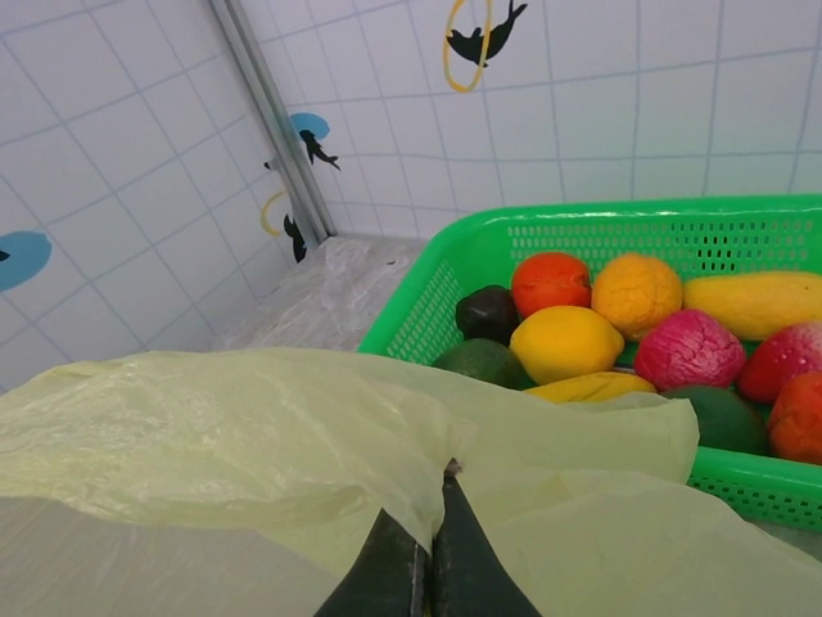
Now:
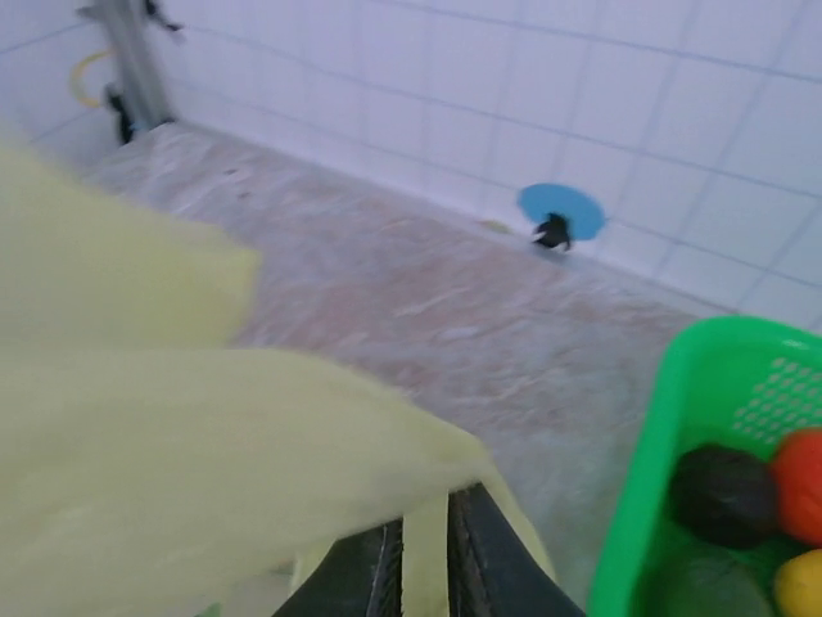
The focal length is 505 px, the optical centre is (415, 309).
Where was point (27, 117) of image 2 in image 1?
[233, 252]
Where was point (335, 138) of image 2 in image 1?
hidden
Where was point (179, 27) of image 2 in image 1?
[334, 159]
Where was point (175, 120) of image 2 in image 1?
[335, 234]
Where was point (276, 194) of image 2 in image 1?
hidden
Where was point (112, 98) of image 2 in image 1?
[290, 225]
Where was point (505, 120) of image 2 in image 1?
[640, 159]
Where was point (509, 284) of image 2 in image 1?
hidden
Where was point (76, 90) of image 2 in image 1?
[264, 224]
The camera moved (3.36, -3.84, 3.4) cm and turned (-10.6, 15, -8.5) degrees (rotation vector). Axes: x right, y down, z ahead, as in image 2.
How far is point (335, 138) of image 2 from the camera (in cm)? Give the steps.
In image 1: hidden, so can't triangulate
Estimated depth ≈ 59.0 cm
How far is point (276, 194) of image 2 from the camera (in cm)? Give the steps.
In image 1: hidden, so can't triangulate
Estimated depth ≈ 56.5 cm
